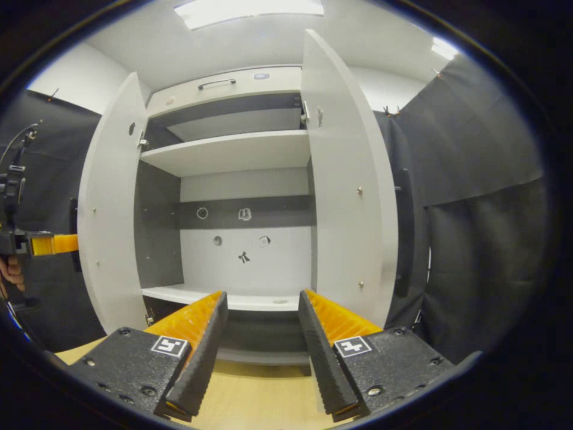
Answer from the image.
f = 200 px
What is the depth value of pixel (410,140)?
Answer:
92.3 cm.
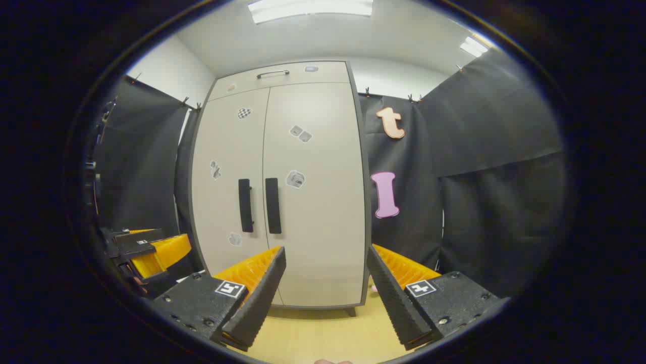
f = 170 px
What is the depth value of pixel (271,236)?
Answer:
38.4 cm.
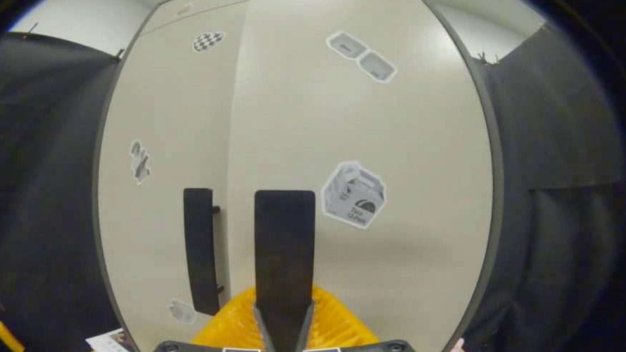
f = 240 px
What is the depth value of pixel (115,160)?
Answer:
21.8 cm.
